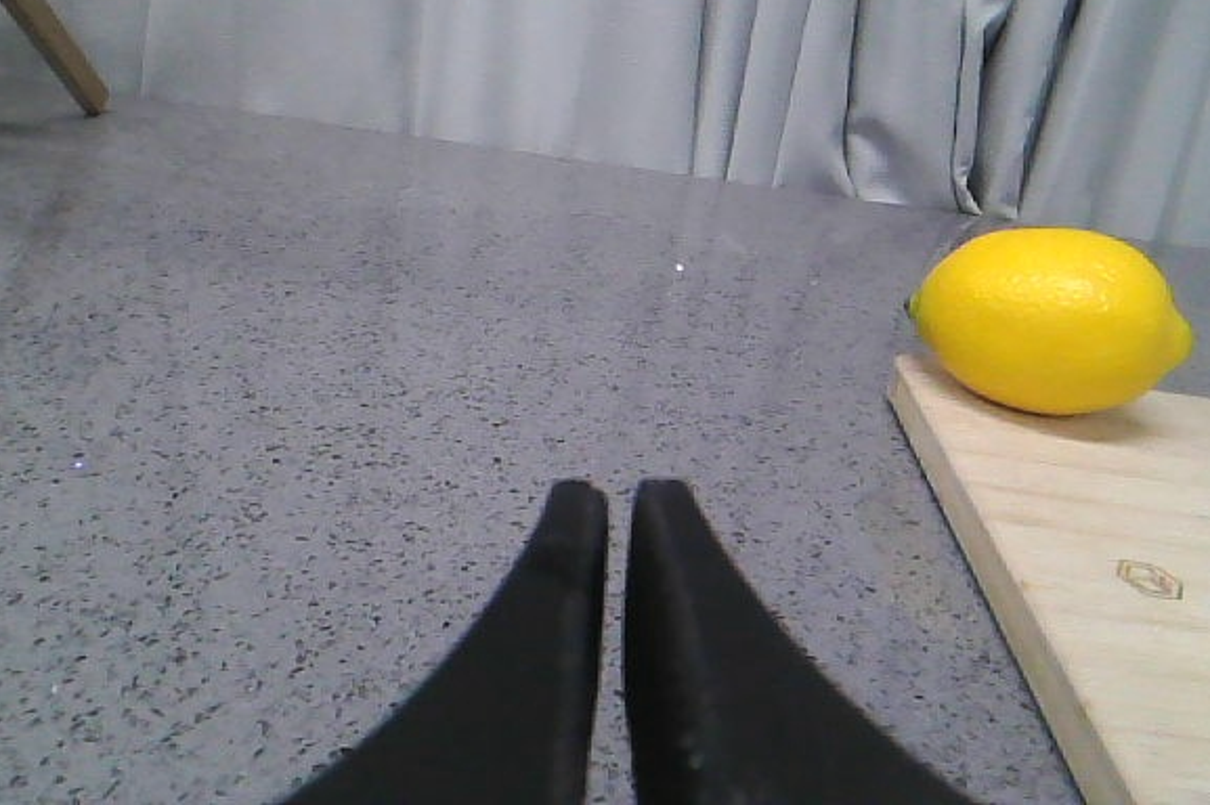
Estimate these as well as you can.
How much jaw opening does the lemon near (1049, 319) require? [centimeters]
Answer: 7.6
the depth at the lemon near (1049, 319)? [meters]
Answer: 0.343
